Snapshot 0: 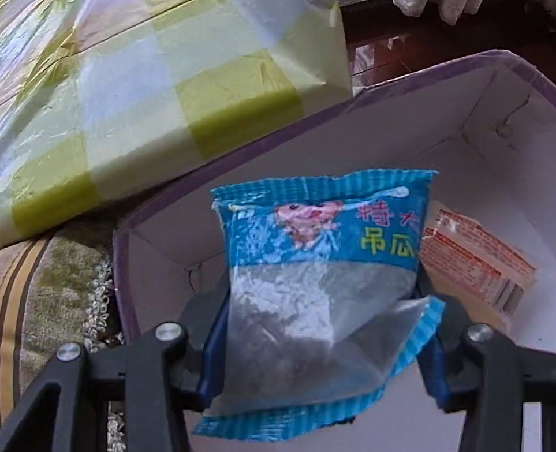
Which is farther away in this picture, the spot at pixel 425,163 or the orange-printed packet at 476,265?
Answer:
The spot at pixel 425,163.
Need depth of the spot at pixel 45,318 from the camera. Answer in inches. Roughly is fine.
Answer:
Approx. 5 inches.
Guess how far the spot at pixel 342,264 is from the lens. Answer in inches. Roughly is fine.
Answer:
Approx. 4 inches.
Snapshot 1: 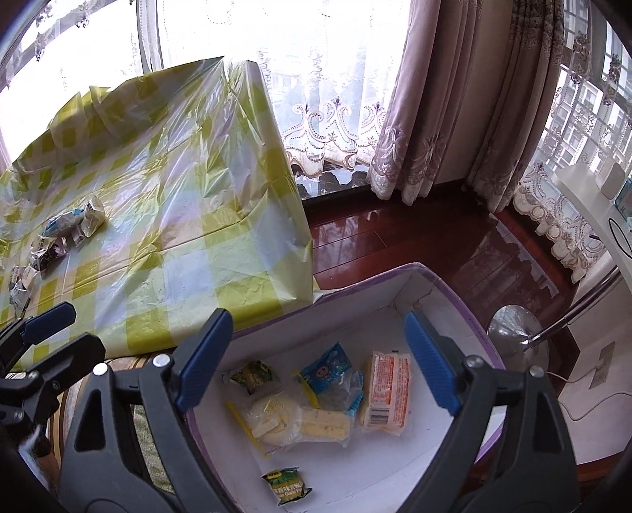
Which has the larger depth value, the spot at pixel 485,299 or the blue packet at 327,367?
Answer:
The spot at pixel 485,299.
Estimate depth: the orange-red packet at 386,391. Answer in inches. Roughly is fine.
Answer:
Approx. 10 inches.
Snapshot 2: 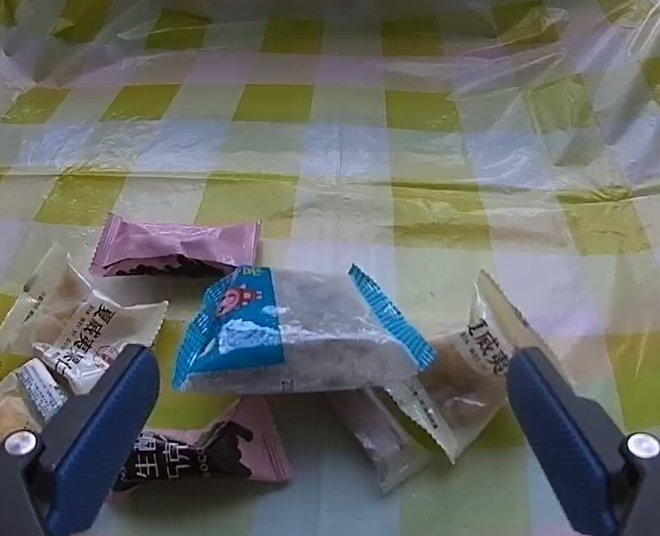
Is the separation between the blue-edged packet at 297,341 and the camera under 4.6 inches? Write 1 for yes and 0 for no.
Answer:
0
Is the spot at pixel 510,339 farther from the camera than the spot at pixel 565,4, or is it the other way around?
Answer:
The spot at pixel 565,4.
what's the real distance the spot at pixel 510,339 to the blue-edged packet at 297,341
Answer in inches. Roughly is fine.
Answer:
Approx. 3 inches.
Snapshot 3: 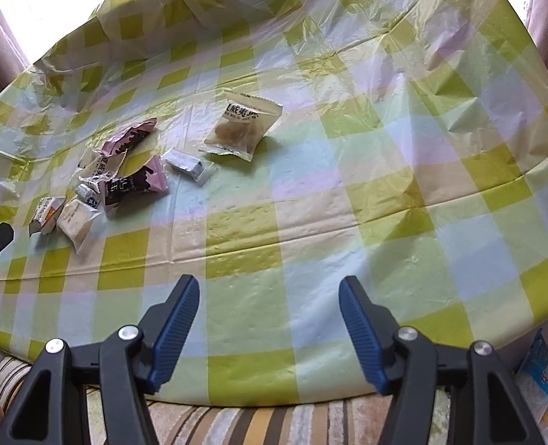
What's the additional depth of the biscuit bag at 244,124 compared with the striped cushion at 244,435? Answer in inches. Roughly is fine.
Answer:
Approx. 5 inches.
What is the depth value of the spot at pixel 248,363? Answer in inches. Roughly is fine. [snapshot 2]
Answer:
Approx. 6 inches.
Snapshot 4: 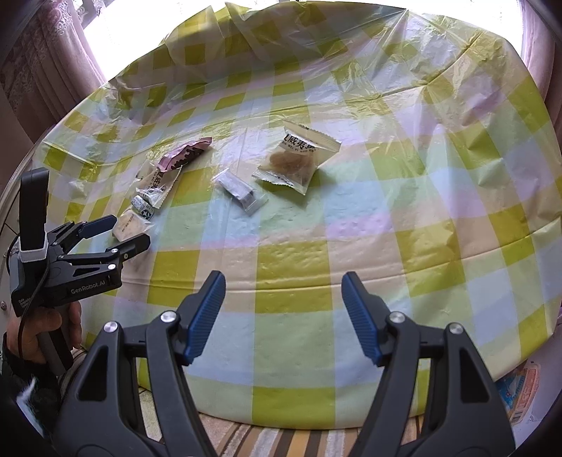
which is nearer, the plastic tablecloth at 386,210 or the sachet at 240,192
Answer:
The plastic tablecloth.
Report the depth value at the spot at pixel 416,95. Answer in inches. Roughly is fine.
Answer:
Approx. 9 inches.
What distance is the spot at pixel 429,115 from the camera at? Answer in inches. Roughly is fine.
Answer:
Approx. 8 inches.
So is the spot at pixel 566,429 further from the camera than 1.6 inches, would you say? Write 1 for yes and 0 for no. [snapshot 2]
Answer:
1
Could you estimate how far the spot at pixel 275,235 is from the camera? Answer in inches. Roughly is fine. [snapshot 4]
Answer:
Approx. 7 inches.
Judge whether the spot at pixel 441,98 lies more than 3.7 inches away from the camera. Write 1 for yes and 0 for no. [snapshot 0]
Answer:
1
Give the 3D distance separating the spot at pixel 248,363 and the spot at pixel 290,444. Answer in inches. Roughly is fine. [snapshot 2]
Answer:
Approx. 2 inches.
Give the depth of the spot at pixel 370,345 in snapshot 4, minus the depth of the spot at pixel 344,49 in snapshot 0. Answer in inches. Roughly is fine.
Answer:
-4 inches.
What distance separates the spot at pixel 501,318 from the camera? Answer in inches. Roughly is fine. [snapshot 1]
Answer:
Approx. 32 inches.
